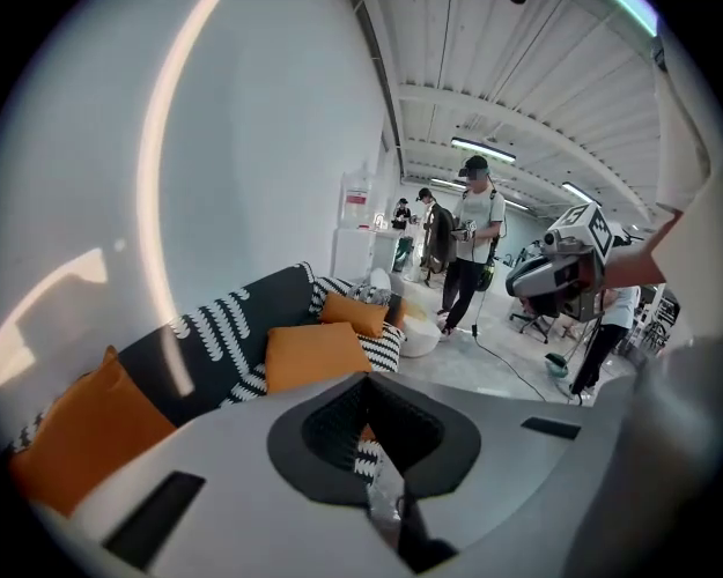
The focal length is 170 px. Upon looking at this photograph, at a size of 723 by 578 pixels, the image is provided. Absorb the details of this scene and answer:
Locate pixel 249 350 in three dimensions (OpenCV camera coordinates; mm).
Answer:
(-433, 238, 587)

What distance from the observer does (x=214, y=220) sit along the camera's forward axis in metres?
0.447

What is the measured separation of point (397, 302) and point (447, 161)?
15.699ft

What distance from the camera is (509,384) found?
1.057 metres

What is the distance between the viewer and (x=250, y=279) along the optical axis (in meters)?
0.668

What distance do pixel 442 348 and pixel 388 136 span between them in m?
3.878

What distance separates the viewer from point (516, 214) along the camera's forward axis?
3.683 metres

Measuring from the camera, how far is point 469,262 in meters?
1.435

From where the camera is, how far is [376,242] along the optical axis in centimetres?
235.1

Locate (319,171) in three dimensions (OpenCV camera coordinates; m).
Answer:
(-0.265, -0.744, 0.970)

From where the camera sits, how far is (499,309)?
2.494 meters

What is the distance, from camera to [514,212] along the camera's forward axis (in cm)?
371.0

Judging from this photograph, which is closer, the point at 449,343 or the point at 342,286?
the point at 342,286

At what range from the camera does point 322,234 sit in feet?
4.027

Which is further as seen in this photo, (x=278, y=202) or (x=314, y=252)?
(x=314, y=252)

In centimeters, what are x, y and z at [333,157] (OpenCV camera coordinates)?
(-20.1, -94.2, 107.3)

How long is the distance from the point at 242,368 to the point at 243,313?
20.6cm

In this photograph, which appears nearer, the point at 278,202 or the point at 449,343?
the point at 278,202

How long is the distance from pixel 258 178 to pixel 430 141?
4170 mm

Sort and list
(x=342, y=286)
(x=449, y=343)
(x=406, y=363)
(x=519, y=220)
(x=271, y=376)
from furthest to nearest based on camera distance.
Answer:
(x=519, y=220) > (x=449, y=343) > (x=406, y=363) > (x=342, y=286) > (x=271, y=376)

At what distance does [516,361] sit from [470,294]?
2.856 ft

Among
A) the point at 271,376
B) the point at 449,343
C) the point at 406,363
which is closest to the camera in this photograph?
the point at 271,376

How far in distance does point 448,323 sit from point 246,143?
6.215 ft
